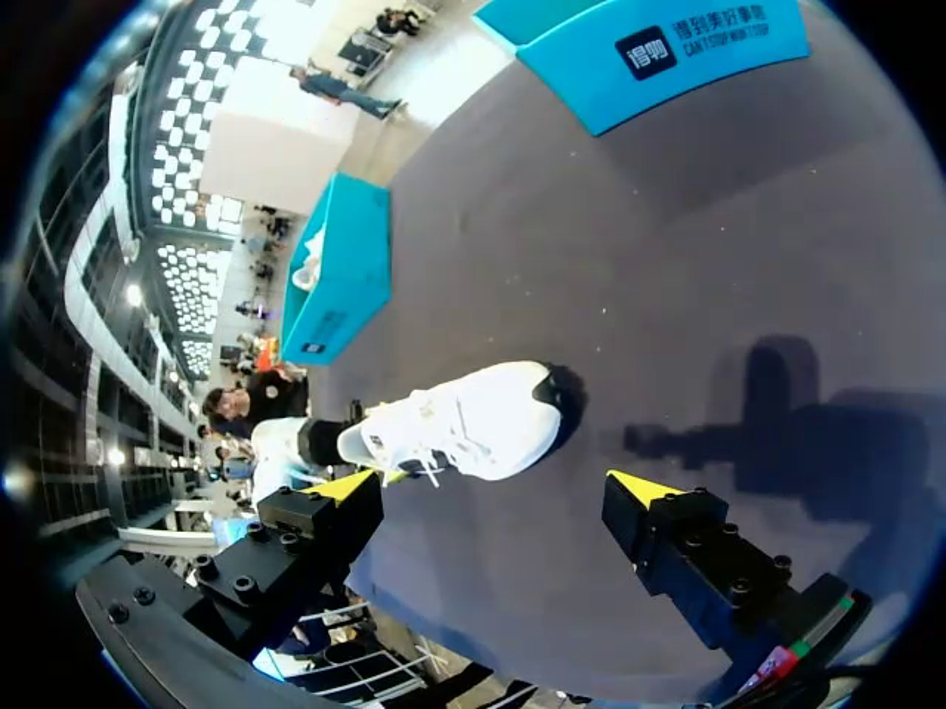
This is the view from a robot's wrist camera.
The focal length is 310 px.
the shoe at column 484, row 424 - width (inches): 3
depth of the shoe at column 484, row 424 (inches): 10
